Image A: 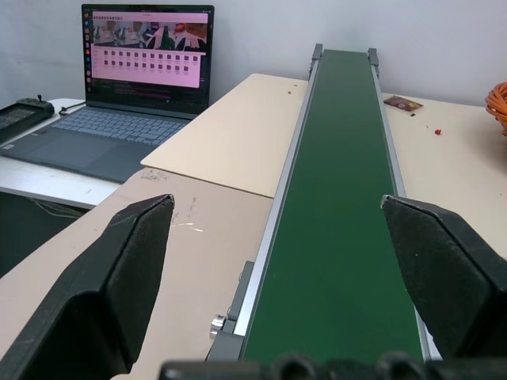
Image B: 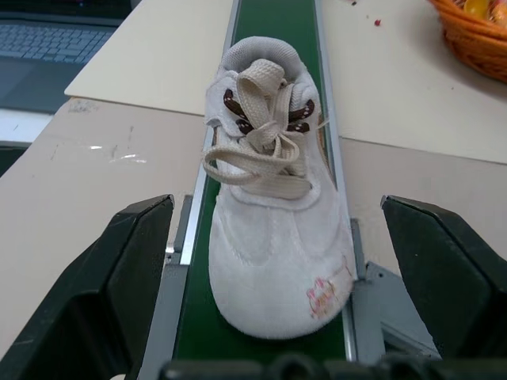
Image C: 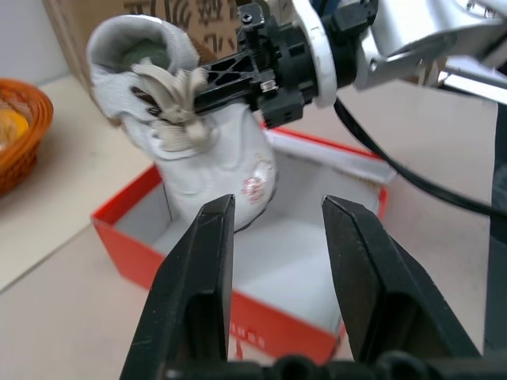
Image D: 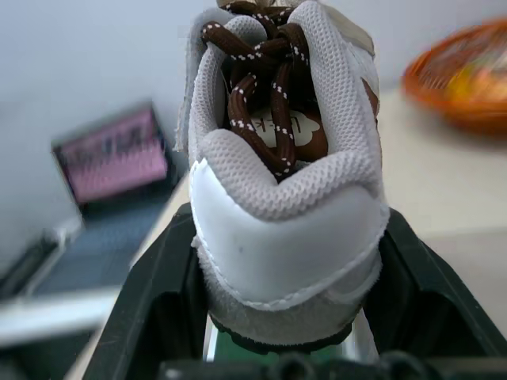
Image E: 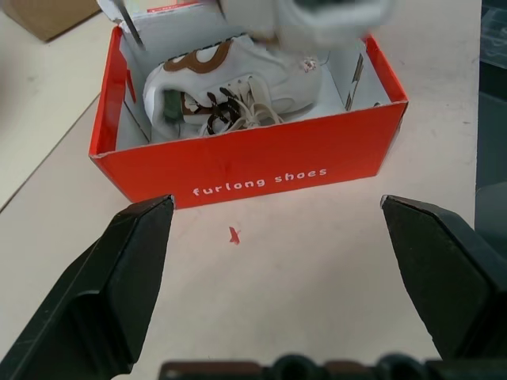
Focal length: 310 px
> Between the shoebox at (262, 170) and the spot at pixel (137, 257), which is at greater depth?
That's the shoebox at (262, 170).
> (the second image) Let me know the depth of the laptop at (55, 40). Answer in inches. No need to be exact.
Depth: 21 in.
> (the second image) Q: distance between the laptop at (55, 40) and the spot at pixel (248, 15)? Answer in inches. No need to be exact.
Roughly 17 in.
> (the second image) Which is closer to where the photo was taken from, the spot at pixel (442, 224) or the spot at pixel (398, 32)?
The spot at pixel (442, 224) is in front.
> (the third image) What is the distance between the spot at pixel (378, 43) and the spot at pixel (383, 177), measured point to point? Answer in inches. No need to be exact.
They're about 5 in apart.
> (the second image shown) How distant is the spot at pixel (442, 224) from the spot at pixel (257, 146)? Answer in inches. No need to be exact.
It comes to 3 in.
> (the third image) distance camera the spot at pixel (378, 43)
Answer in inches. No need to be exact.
Somewhere near 7 in.
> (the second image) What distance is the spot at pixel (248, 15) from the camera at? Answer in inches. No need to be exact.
Approximately 12 in.
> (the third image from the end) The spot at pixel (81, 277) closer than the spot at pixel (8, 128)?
Yep.
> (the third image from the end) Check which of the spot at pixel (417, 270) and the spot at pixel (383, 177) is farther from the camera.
The farther one is the spot at pixel (383, 177).
